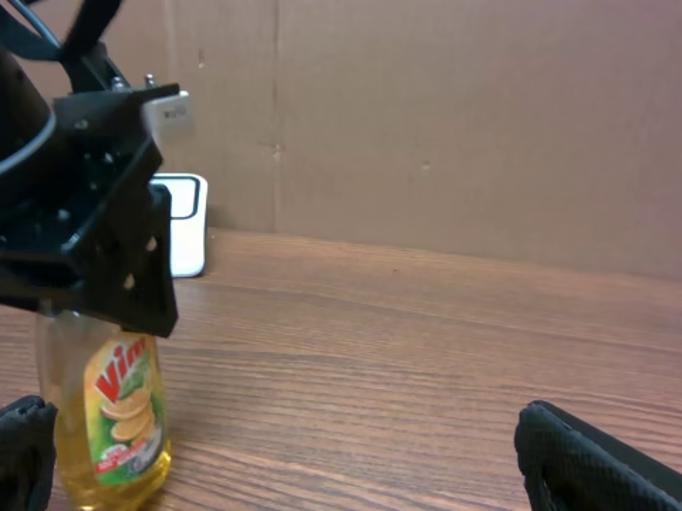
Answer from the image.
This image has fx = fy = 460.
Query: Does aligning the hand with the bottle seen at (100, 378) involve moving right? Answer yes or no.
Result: No
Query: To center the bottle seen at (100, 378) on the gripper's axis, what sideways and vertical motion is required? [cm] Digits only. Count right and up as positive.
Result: -9.1, -6.9
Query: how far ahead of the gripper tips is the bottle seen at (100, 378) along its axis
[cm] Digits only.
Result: 9.6
